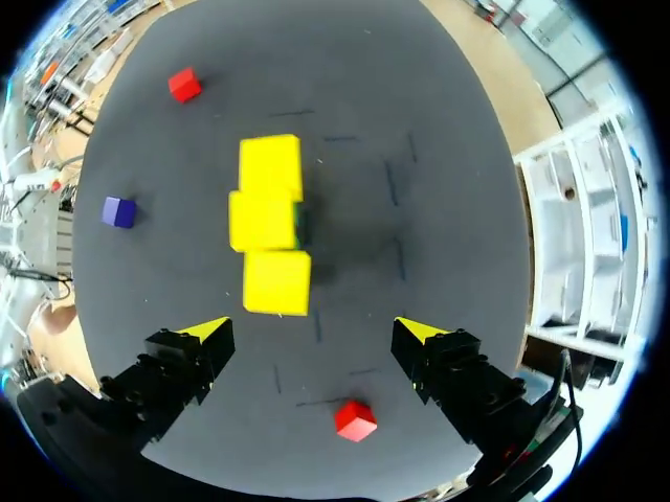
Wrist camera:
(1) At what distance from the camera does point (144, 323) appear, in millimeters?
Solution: 180 millimeters
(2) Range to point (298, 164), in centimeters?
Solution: 11.1 centimeters
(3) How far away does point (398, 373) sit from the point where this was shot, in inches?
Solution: 7.5 inches
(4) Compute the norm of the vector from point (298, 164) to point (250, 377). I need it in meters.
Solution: 0.198 meters
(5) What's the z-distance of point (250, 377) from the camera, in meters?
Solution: 0.184 meters
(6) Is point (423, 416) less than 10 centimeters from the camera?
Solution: No
